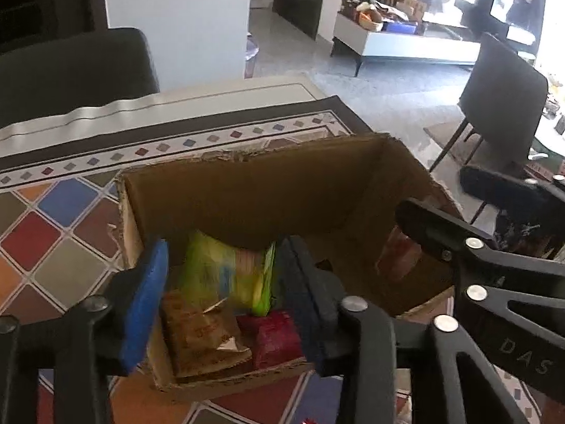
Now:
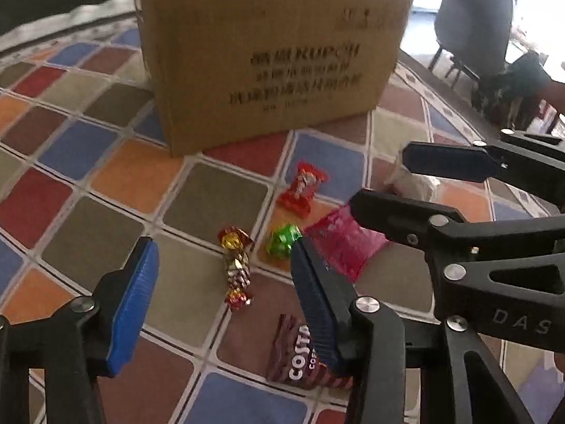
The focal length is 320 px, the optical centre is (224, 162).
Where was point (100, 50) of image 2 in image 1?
[98, 203]
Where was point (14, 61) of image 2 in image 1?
[3, 187]
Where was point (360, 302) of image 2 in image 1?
on the gripper
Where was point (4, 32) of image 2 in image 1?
out of view
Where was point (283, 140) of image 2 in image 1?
[293, 382]
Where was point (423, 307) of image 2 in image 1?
out of view
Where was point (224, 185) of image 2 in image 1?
out of view
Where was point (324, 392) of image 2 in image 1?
out of view
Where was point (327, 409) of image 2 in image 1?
out of view
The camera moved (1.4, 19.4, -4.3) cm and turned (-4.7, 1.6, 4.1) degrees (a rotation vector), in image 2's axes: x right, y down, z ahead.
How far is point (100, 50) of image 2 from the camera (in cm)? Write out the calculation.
In image 1: (98, 203)
Lens distortion: too large to triangulate
Depth ≈ 42.0 cm
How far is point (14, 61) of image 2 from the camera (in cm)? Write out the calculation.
In image 1: (3, 187)
Lens distortion: too large to triangulate
Depth ≈ 42.0 cm
